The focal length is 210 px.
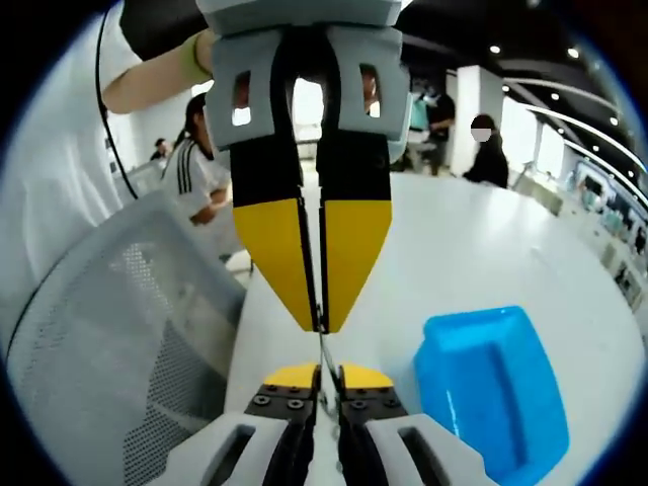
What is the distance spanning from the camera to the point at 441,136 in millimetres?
1743

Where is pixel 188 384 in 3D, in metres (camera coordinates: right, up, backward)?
(-0.128, -0.117, -0.145)

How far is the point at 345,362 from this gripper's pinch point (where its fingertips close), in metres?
0.06

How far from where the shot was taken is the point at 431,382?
12.9cm

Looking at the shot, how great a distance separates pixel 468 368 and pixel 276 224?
0.694ft

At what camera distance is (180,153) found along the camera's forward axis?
0.58 m

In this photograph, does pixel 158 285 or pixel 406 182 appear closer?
pixel 158 285

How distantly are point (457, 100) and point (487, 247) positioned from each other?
4231 millimetres

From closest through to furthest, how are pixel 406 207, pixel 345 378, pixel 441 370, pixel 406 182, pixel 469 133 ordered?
pixel 345 378, pixel 441 370, pixel 406 207, pixel 406 182, pixel 469 133

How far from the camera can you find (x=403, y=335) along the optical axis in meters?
0.20

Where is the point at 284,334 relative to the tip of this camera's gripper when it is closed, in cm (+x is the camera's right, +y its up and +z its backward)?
(-4.6, -1.3, -7.4)

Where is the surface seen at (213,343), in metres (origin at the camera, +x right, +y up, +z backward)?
(-0.117, -0.088, -0.187)

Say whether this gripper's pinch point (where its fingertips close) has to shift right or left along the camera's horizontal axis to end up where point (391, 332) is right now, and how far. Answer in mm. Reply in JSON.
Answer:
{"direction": "right", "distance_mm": 61}

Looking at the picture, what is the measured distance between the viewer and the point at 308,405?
0.204 ft

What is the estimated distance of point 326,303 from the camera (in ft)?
0.24

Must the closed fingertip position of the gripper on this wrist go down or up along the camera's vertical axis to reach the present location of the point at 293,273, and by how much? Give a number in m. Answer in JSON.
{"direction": "up", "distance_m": 0.057}

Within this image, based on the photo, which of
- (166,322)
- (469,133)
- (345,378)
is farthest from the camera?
(469,133)

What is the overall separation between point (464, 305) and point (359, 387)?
8.32 inches

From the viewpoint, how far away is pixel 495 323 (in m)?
0.15

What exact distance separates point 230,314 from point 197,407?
0.371ft

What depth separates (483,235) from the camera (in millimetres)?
352

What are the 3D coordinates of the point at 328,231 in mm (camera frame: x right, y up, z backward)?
(1, 8, -64)

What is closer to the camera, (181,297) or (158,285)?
(158,285)

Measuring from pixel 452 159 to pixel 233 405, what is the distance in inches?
177.42

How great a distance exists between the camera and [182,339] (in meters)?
0.16

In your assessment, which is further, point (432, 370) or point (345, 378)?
point (432, 370)

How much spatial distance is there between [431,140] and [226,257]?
2154 mm
